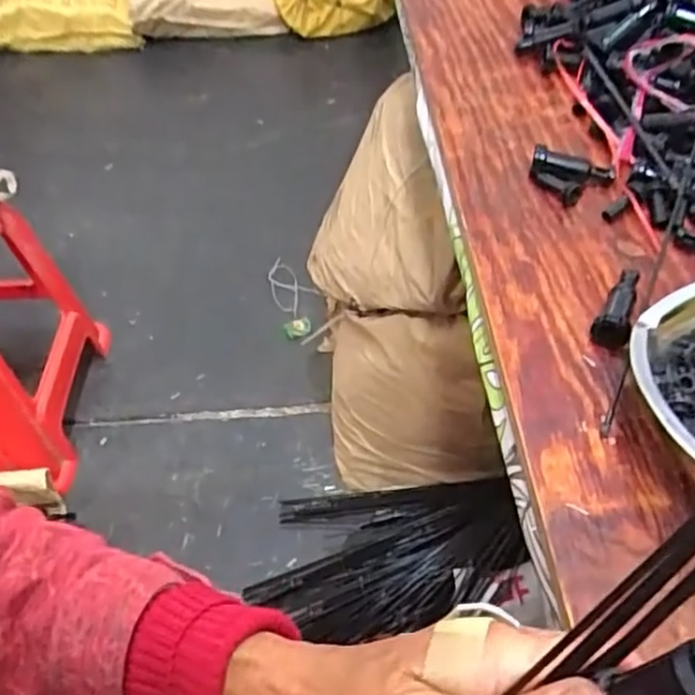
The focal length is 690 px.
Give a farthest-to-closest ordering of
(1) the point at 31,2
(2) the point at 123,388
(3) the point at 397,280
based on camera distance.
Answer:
(1) the point at 31,2 → (2) the point at 123,388 → (3) the point at 397,280

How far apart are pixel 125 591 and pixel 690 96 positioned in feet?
2.141

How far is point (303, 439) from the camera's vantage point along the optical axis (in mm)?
1350

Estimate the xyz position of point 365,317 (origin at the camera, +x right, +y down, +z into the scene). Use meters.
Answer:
(0.029, -0.047, 1.102)

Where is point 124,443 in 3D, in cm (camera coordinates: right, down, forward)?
(-44.0, 18.9, 136.3)

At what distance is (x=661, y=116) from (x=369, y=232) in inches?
20.25

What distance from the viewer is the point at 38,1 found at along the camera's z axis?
239.2 cm

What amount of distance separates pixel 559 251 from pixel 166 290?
1.296 m

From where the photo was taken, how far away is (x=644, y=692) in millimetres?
199

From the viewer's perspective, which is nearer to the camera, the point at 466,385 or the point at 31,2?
the point at 466,385

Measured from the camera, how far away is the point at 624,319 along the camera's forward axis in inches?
17.85

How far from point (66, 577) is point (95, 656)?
1.43 inches

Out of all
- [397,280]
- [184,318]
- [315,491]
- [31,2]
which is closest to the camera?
[397,280]

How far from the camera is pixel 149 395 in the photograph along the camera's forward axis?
142.0cm

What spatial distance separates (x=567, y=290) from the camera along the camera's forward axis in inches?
19.69

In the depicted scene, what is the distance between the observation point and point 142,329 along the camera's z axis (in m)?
1.533

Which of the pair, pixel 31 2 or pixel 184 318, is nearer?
pixel 184 318

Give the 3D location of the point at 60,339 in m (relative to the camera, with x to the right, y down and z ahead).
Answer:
(-0.565, -0.016, 1.360)

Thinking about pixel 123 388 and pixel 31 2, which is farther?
pixel 31 2

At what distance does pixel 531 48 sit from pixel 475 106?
0.436 feet

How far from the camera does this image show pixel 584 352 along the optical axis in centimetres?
46.7

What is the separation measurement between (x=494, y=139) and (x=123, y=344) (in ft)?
3.543

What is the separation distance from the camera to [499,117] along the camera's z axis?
64.8 centimetres
